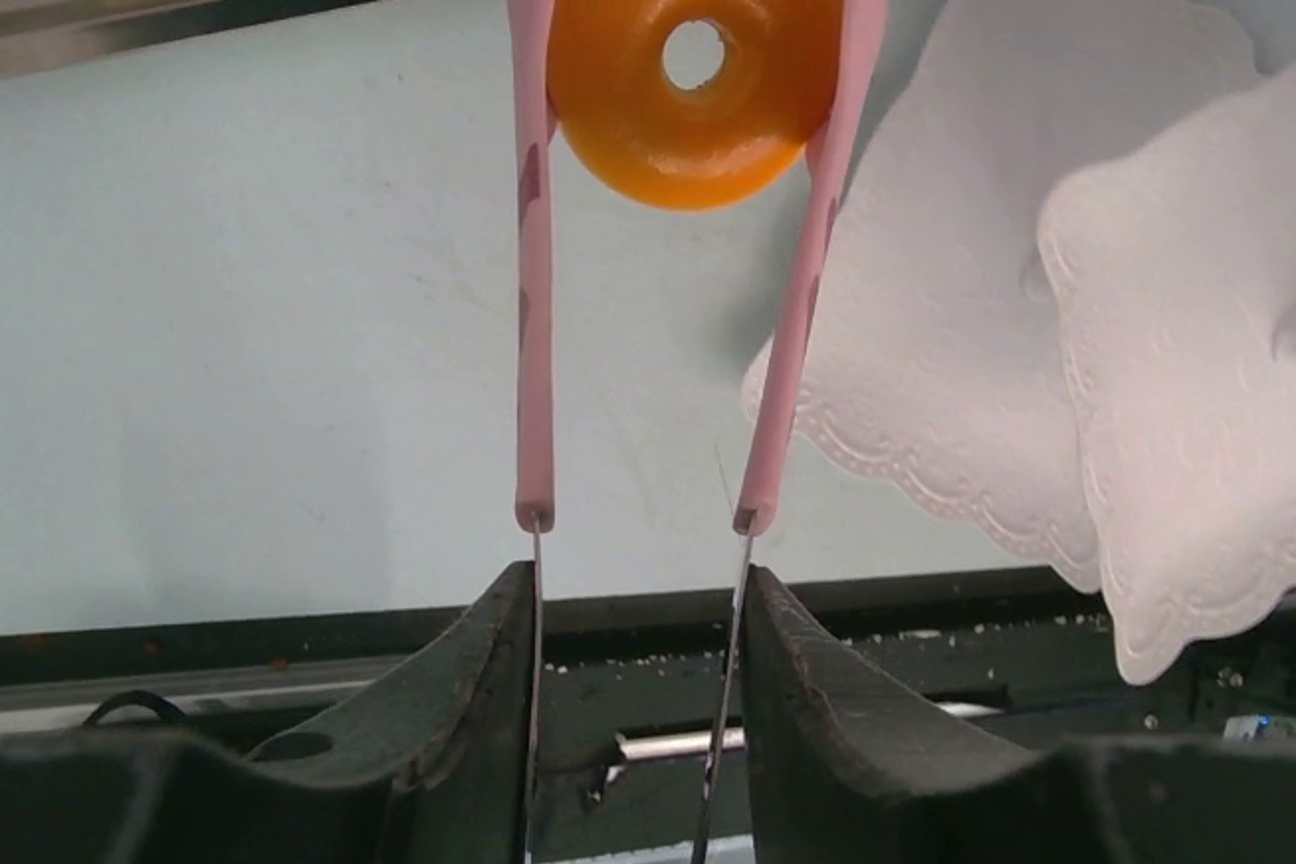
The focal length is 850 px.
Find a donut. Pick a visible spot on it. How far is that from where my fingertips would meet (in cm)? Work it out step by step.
Where the fingertips would meet: pixel (645, 579), depth: about 14.9 cm
Donut: pixel (680, 147), depth: about 15.1 cm
Forward = object depth - fingertip depth = 15.1 - 14.9 = 0.2 cm
Right of the fingertips: about 0.6 cm
Down from the fingertips: about -7.6 cm
Total distance = sqrt(forward^2 + right^2 + down^2) = sqrt(0.2^2 + 0.6^2 + (-7.6)^2) = 7.6 cm
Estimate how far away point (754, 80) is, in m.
0.152
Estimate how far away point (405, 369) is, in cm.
34.3
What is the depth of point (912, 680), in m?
0.470
